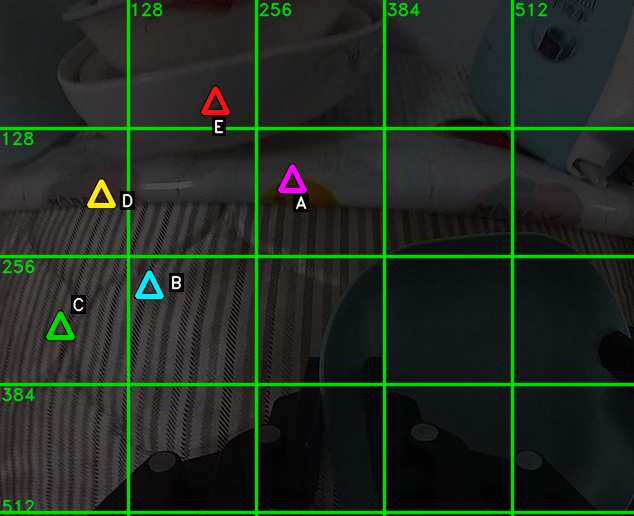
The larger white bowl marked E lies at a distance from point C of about 14 centimetres.
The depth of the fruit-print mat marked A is 16 centimetres.
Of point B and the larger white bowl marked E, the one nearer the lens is the larger white bowl marked E.
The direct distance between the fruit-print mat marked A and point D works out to 11 centimetres.
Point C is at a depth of 14 centimetres.
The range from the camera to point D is 16 centimetres.
